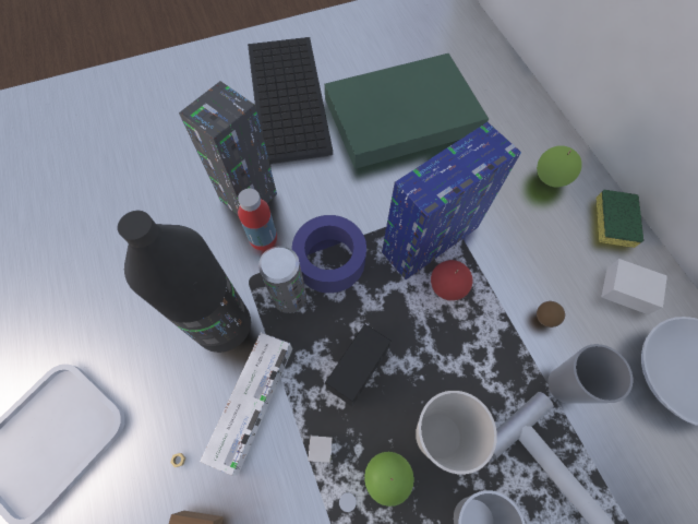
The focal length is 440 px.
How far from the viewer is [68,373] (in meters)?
0.637

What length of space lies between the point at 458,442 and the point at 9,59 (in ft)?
7.748

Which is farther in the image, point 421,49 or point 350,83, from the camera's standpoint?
point 421,49

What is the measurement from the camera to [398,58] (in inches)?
35.91

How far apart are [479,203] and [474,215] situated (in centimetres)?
4.1

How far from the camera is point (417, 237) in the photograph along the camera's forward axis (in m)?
0.579

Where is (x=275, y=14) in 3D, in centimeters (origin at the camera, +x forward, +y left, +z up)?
(203.7, 34.2, 114.7)

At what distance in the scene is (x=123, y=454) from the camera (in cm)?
59.7

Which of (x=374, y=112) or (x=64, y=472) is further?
(x=374, y=112)

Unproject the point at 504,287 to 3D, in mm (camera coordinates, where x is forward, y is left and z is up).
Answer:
(704, -249, -41)

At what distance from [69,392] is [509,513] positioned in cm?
61.2

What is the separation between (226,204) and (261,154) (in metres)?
0.139

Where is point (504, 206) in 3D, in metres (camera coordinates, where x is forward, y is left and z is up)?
(0.766, -0.272, 0.096)

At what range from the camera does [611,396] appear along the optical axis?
1.830 ft

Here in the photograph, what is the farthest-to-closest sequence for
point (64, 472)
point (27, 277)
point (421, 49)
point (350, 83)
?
1. point (421, 49)
2. point (350, 83)
3. point (27, 277)
4. point (64, 472)

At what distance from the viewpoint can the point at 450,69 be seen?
846 mm

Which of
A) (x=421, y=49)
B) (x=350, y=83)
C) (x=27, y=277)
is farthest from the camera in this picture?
(x=421, y=49)

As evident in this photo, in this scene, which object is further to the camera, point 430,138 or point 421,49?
point 421,49

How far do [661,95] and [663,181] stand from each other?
0.134 metres

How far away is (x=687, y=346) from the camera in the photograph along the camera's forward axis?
0.661 meters

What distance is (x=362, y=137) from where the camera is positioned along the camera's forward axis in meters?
0.776

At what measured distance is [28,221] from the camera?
744 millimetres

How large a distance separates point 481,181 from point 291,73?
1.652ft
